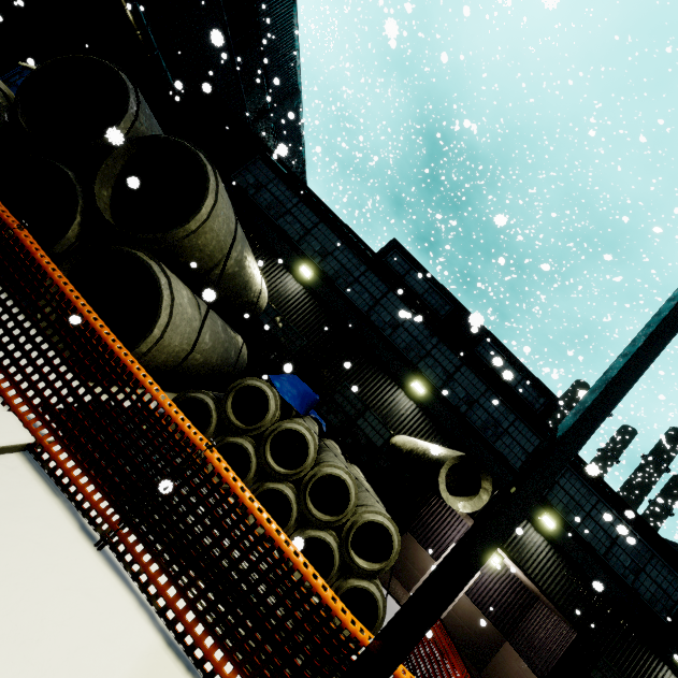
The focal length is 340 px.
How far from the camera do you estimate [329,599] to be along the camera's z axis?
2.98 metres

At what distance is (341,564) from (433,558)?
9072 millimetres

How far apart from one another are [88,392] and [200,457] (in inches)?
48.9

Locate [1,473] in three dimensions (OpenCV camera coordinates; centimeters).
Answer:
(-273, 109, 278)

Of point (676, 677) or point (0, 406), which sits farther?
point (676, 677)

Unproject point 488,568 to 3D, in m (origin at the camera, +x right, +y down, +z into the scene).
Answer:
(5.73, 8.81, 13.17)

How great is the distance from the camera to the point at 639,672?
432 inches

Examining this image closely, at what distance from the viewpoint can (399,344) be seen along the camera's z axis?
12.8m

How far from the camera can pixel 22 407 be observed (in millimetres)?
3333

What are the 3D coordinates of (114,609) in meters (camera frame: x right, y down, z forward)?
(-1.77, 2.14, 2.71)

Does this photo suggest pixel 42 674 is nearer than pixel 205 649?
Yes

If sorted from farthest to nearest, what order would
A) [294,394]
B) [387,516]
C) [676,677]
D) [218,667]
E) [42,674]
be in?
[676,677], [294,394], [387,516], [218,667], [42,674]

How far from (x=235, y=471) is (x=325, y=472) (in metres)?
2.31

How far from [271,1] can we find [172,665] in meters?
23.7

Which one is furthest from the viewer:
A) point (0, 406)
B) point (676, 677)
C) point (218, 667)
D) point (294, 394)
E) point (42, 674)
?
point (676, 677)

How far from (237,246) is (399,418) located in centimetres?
807

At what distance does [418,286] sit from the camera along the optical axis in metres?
16.5

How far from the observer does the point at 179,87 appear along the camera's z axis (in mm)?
7953

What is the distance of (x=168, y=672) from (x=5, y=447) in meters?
2.25

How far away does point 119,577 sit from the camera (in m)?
2.98

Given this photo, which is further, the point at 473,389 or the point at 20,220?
the point at 473,389

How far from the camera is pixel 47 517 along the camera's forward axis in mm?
2837

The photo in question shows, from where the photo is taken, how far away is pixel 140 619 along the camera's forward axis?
2.83 meters
